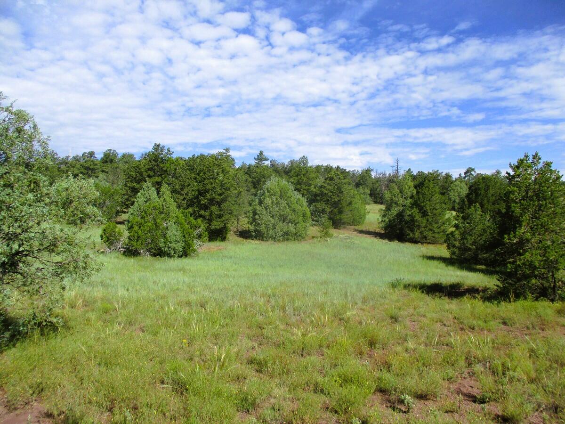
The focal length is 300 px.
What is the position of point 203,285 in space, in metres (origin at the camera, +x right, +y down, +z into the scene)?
(-3.17, 2.97, 12.05)

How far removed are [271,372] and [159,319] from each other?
373cm

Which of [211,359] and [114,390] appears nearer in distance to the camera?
[114,390]

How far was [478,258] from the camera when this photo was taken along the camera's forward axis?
2466 cm

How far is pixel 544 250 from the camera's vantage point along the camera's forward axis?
8.62 metres

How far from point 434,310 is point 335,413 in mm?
5802

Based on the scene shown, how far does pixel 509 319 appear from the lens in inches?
292

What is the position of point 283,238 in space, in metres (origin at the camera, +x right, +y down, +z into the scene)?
(0.14, 3.12, 35.75)

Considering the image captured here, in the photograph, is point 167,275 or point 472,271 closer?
point 167,275

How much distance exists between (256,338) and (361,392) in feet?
9.66

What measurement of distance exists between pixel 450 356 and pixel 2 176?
8551 mm

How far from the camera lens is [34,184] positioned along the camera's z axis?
17.9 feet

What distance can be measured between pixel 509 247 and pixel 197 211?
29.1 m

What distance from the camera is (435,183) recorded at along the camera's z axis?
3731 centimetres

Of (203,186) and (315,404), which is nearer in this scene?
(315,404)

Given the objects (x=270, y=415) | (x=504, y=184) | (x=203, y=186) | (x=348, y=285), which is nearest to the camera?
(x=270, y=415)

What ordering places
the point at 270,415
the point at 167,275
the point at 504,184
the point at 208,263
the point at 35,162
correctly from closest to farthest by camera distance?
the point at 270,415 < the point at 35,162 < the point at 167,275 < the point at 208,263 < the point at 504,184

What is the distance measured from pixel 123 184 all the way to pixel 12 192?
43818 millimetres

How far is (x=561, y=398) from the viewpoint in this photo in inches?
161

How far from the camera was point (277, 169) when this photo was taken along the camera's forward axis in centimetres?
7869

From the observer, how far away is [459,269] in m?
21.9

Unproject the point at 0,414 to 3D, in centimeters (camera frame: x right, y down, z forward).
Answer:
(-384, 276, 408)

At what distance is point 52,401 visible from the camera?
4320 millimetres
